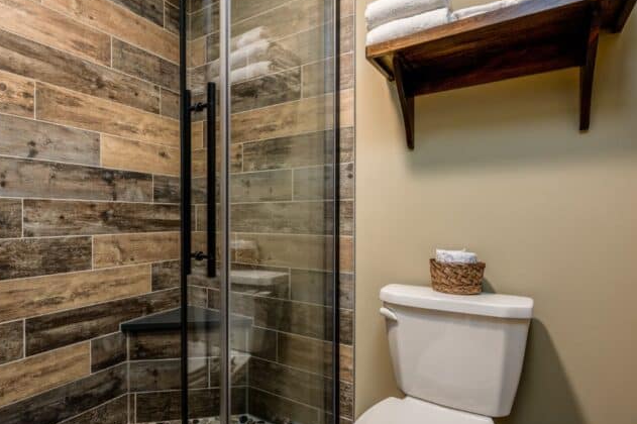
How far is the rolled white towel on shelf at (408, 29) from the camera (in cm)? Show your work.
Edges: (365, 38), (451, 13)
Physical span ≈ 25.8 cm
Apparent span = √((451 - 365)² + (38 - 13)²) = 90 px
Focal length ≈ 380 px
Distance from the camera = focal length × physical span / apparent span = 380 × 25.8 / 90 = 108.9 cm
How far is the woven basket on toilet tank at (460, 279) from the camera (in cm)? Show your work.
Edges: (430, 275), (483, 279)
Physical span ≈ 16.3 cm
Apparent span = √((483 - 430)² + (279 - 275)²) = 53 px
Distance from the camera = focal length × physical span / apparent span = 380 × 16.3 / 53 = 116.9 cm
